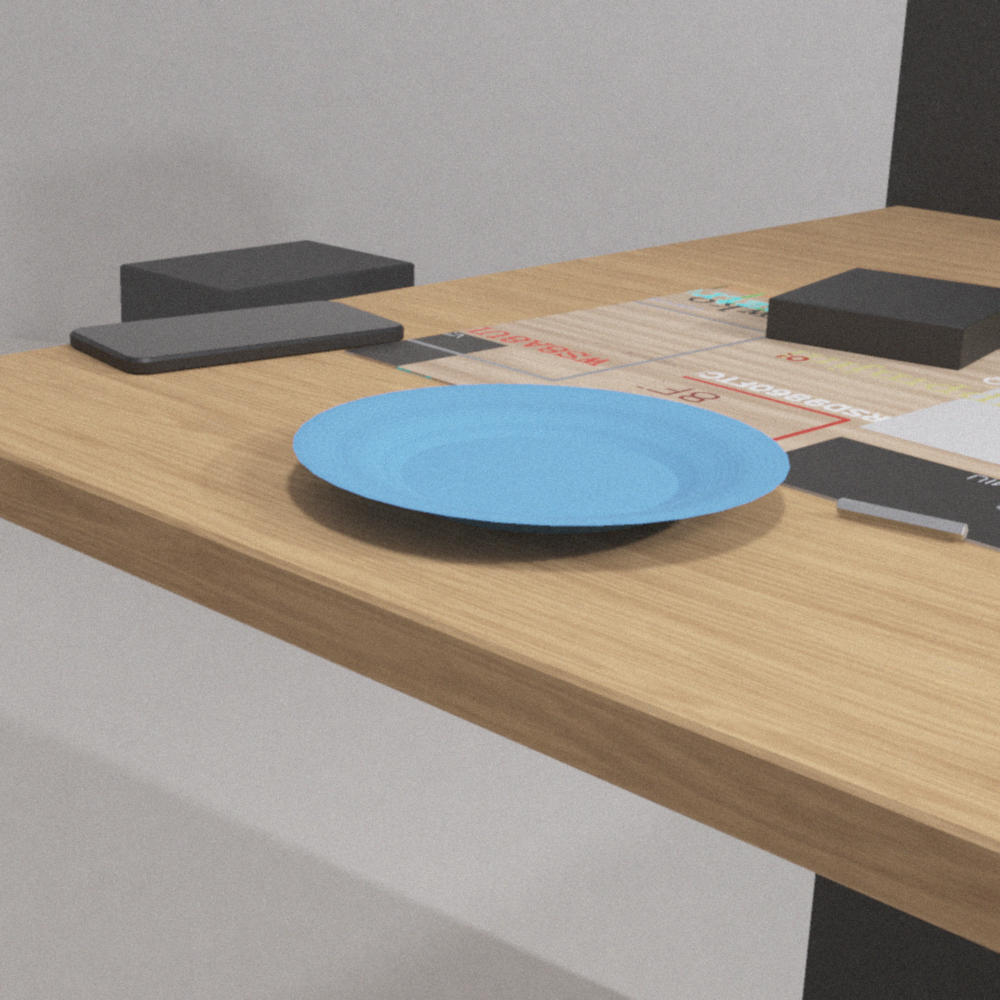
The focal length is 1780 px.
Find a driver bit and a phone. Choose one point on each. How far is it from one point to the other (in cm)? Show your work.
Driver bit: pixel (902, 519), depth: about 63.5 cm
Phone: pixel (233, 337), depth: about 84.9 cm
Gap in the image plane: about 28.3 cm
Depth gap = 84.9 - 63.5 = 21.4 cm
Total distance = sqrt(gap in the image plane^2 + depth gap^2) = sqrt(28.3^2 + 21.4^2) = 35.5 cm
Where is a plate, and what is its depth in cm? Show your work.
Pixel: (541, 456)
Opposite edges: (293, 444), (786, 473)
Size in the image = sqrt((786 - 293)^2 + (473 - 444)^2) = 494 px
True size: about 17.9 cm
Depth = focal length * true size / size in the image = 1780 * 17.9 / 494 = 64.5 cm
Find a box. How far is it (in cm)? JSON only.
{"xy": [891, 317], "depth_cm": 88.2}
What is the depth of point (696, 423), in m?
0.710
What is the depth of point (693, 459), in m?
0.681
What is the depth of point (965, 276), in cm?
112.2
